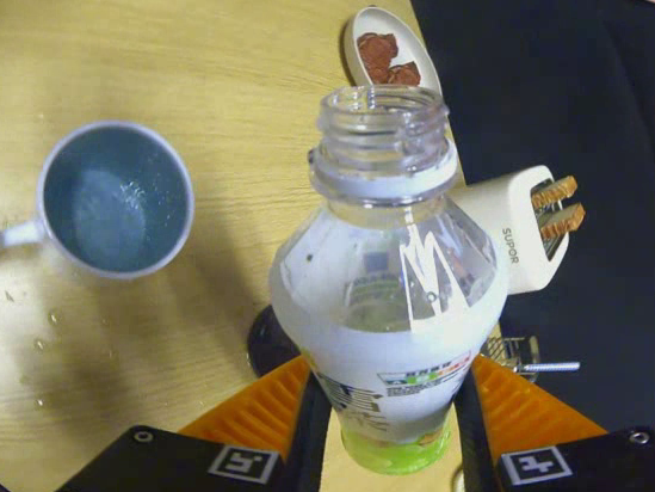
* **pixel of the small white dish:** <387, 57>
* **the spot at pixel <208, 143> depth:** 31 centimetres
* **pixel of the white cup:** <112, 201>
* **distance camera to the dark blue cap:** can't see any dark blue cap
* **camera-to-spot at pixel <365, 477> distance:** 34 centimetres
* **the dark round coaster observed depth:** 31 centimetres
